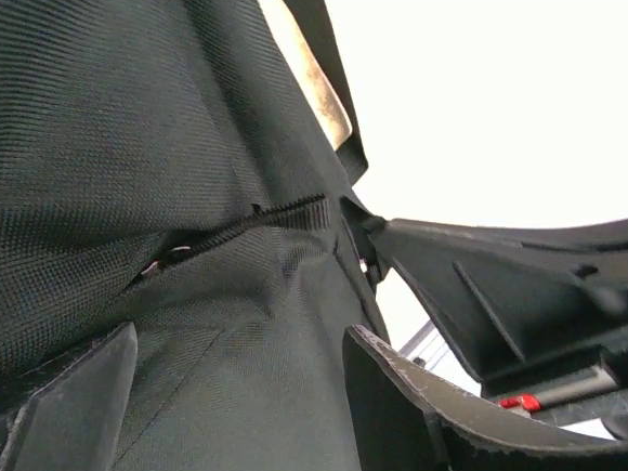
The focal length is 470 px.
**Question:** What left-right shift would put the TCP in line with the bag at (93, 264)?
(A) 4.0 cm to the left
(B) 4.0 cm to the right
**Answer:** A

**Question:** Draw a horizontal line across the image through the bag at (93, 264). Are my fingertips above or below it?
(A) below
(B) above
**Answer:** A

